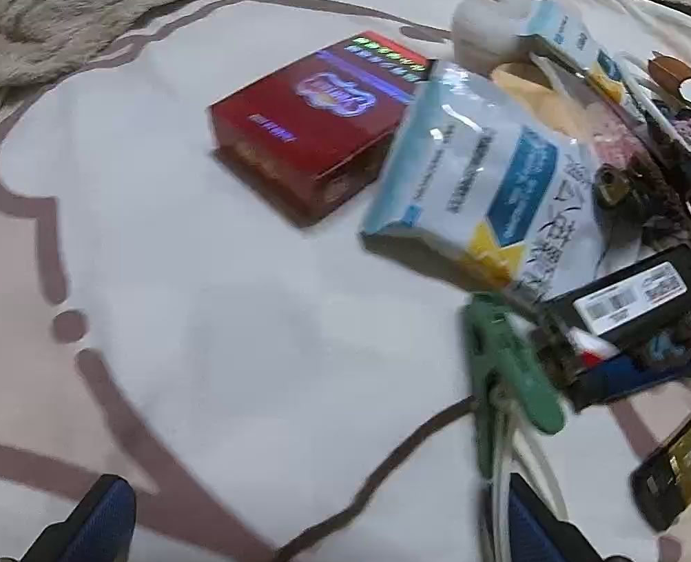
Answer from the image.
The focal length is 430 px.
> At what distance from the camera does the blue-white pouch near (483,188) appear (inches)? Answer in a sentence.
That's 4.8 in.
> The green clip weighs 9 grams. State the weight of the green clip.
The green clip weighs 9 grams.
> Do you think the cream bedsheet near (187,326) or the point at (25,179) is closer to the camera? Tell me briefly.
The cream bedsheet near (187,326), it seems.
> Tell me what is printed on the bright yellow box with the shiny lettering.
The box is dark red, not yellow.
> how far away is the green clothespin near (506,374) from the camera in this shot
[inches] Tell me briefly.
Around 4.1 in.
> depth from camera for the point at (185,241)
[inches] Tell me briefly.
5.3 in, roughly.
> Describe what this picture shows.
A red box, a blue and white packet, a green clip and a pile of other small items lie on a pale cloth with brown line patterns, with dark gripper tips at the bottom edge.
